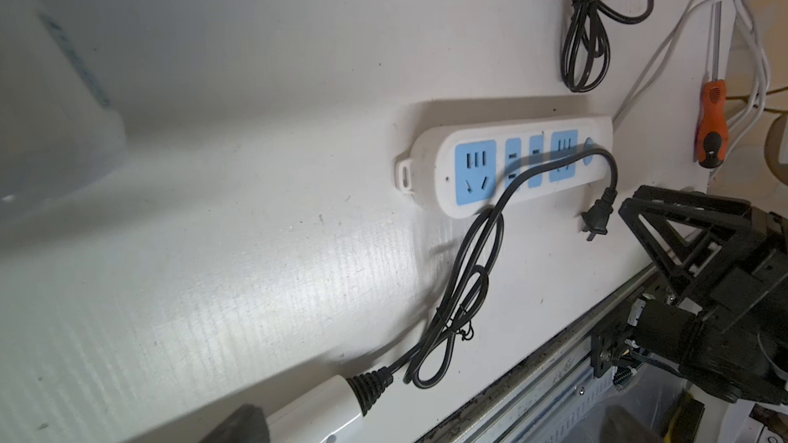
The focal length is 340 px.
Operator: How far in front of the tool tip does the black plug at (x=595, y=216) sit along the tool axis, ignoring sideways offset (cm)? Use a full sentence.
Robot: Moving straight along its axis, the tool tip reaches the level of the black plug at (x=595, y=216) after 23.9 cm.
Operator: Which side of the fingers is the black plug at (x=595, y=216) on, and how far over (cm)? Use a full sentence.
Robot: The lateral shift required before the jaws line up with the black plug at (x=595, y=216) is 15.9 cm right.
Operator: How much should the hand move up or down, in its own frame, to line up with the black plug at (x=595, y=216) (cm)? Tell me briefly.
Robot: It's 5.0 cm down.
